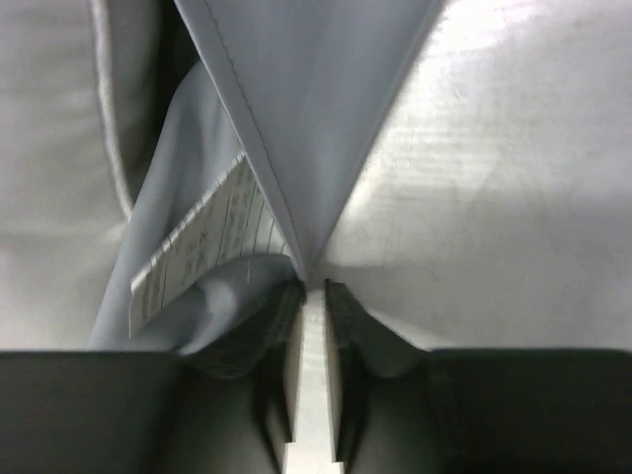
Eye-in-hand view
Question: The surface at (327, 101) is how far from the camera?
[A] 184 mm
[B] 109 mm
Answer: B

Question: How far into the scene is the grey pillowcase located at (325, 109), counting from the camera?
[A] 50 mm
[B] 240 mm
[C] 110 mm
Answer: C

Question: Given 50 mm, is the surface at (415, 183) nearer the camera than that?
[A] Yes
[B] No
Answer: B

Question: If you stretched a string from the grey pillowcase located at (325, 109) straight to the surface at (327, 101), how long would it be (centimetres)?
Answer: 0.2 cm

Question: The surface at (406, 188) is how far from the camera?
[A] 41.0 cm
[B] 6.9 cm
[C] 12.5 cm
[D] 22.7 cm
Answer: C

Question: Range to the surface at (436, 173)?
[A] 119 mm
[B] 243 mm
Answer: A

